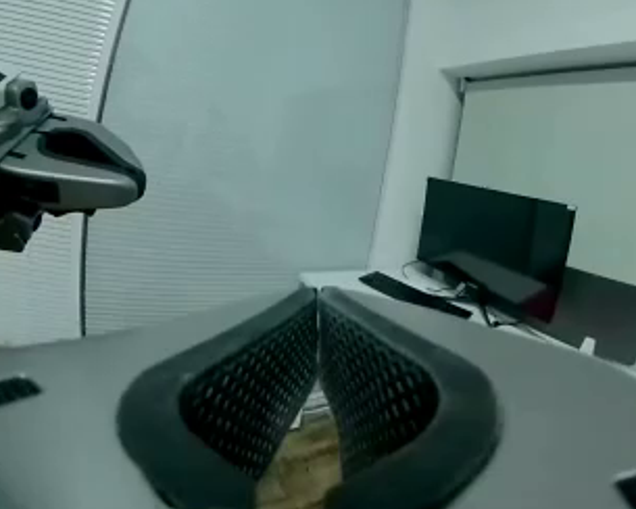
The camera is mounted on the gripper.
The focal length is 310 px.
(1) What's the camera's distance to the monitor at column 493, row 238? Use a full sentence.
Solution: The estimated depth of the monitor at column 493, row 238 from the camera is 102.5 cm.
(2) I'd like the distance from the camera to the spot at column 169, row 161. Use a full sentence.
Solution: The camera is separated from the spot at column 169, row 161 by 95.8 cm.
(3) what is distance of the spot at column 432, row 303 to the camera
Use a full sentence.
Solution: The spot at column 432, row 303 lies at roughly 116.0 cm from the camera.
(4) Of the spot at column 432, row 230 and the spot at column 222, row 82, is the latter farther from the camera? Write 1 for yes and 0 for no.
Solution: 0
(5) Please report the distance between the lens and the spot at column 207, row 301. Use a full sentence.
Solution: The range from the camera to the spot at column 207, row 301 is 120.5 cm.
